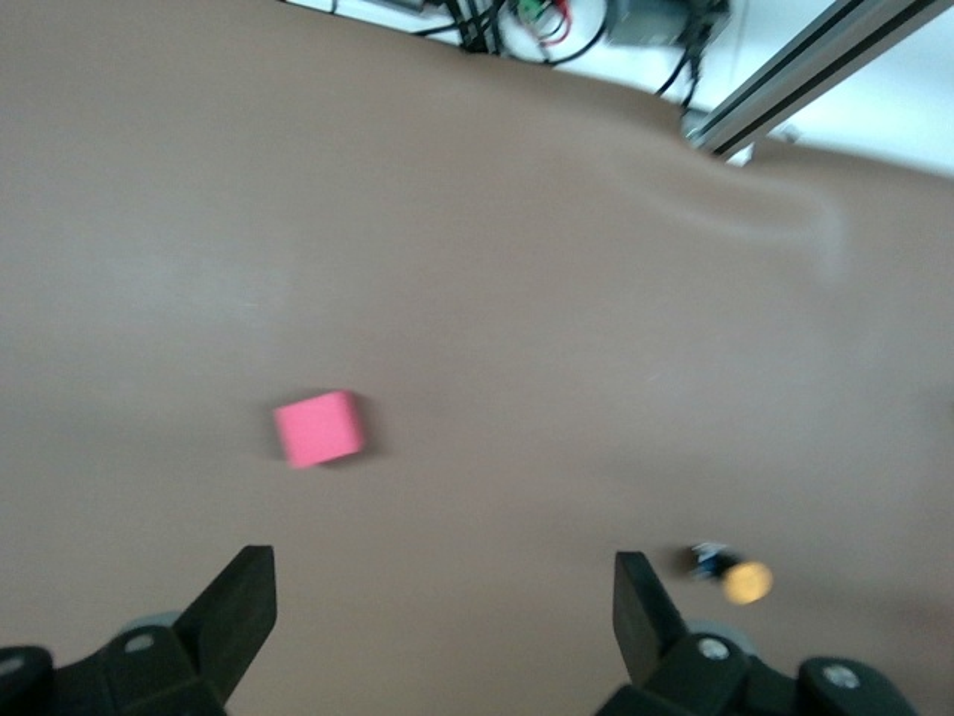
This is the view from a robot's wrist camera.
Relative to the gripper, the pink cube @ x=319, y=428 is on the left.
Along the tool axis, the pink cube @ x=319, y=428 sits beyond the tool tip by 38.1 centimeters.
